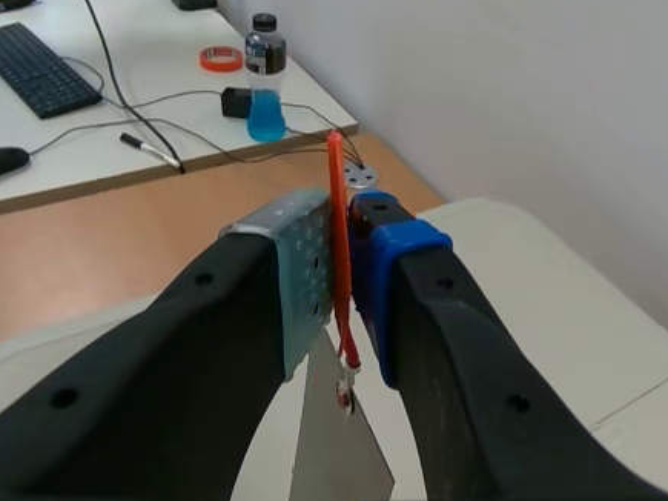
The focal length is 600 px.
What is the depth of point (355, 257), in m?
0.122
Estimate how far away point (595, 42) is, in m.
0.694
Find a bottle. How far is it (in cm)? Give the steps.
Location: (263, 45)
Endpoints: (266, 14), (266, 140)
Size in the image = 140 − 14 = 126 px
Real size ≈ 22.1 cm
Depth = focal length × real size / size in the image = 600 × 22.1 / 126 = 105.2 cm
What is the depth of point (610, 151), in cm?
71.6
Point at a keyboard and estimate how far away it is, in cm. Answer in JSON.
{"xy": [31, 68], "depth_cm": 114.0}
